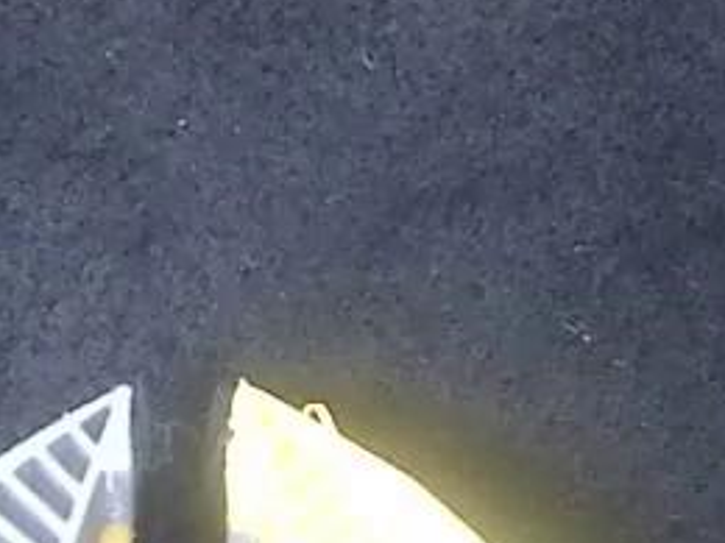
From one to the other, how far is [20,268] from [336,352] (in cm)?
4.0

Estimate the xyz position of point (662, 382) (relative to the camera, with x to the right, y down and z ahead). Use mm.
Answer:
(35, 13, 154)

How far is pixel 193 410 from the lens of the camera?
142 mm

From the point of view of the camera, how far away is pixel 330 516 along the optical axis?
0.375 feet

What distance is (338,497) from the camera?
0.12m

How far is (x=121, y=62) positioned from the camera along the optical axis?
0.516 feet

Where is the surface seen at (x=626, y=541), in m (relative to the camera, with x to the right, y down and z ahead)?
(0.031, 0.032, 0.153)

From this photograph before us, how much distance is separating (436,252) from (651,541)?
0.138ft

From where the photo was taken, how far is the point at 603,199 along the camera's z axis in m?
0.15

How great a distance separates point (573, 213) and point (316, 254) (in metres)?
0.03

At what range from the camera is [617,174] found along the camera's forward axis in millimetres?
155

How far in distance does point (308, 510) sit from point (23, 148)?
0.07 meters

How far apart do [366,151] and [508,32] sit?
23mm

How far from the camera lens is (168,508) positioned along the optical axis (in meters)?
0.14

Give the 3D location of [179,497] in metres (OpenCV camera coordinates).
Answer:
(-0.020, 0.025, 0.139)

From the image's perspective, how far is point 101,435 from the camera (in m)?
0.13

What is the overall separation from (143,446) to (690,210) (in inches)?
2.78

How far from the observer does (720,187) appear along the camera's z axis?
155 mm
